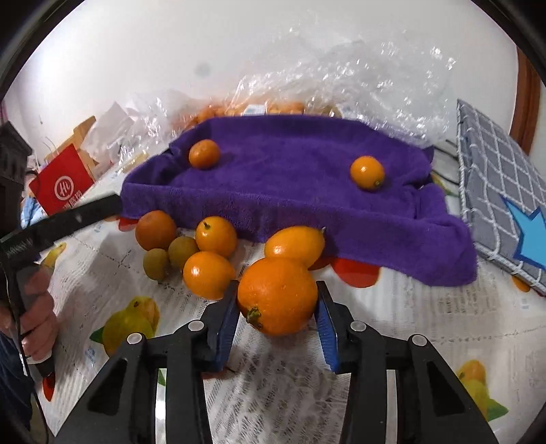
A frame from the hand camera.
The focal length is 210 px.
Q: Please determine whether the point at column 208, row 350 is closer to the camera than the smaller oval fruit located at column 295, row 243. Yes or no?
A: Yes.
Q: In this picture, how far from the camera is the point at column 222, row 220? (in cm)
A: 14.8 cm.
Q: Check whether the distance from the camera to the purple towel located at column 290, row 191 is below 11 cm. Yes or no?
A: No.
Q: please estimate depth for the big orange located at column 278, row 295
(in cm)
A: 9.4 cm.
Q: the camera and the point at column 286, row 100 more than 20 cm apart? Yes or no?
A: Yes.
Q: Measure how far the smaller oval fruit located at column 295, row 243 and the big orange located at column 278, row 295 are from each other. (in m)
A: 0.045 m.
